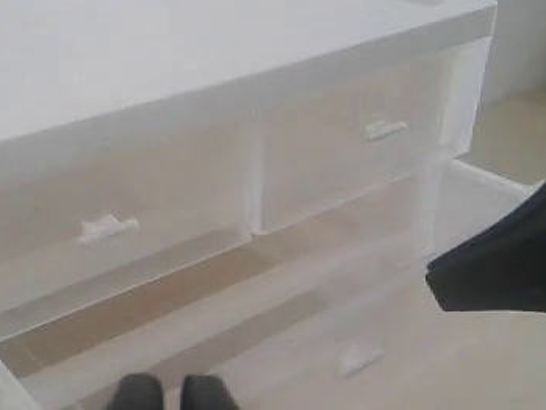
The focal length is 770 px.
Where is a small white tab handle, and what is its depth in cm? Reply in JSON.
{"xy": [102, 229], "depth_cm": 34.5}
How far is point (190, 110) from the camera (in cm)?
33.5
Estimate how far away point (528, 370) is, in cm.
51.7
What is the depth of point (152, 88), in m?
0.335
